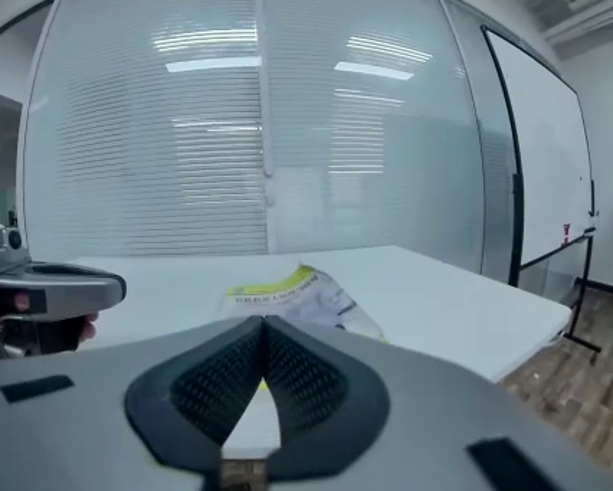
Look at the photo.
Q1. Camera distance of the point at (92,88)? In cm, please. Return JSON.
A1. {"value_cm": 46.0}

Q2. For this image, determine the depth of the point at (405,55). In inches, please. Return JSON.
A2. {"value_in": 29.9}

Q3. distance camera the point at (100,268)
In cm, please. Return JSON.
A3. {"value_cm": 47.6}

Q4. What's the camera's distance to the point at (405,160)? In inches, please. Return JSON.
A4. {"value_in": 32.9}

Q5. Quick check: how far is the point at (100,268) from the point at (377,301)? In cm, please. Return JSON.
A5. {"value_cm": 74.0}

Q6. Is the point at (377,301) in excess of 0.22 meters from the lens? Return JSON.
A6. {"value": true}

